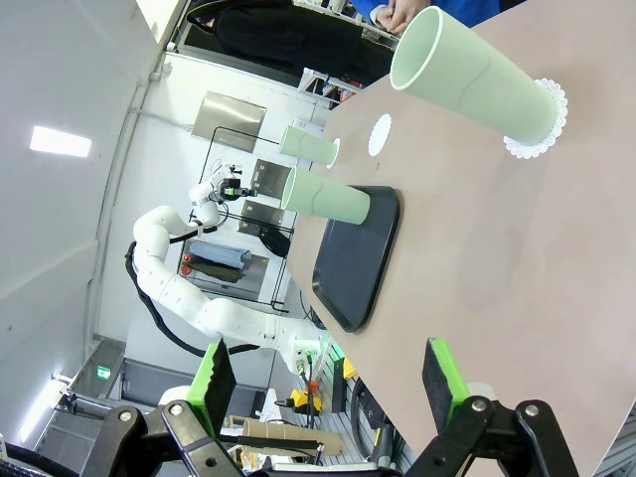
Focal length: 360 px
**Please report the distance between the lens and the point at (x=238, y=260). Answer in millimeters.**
Looks like 4302 millimeters.

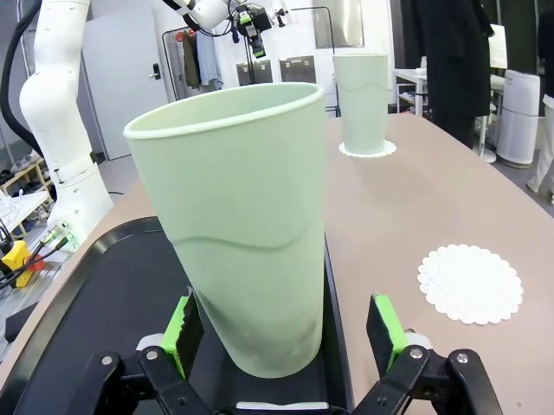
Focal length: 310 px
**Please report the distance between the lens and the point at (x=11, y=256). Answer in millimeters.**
Looks like 488 millimeters.

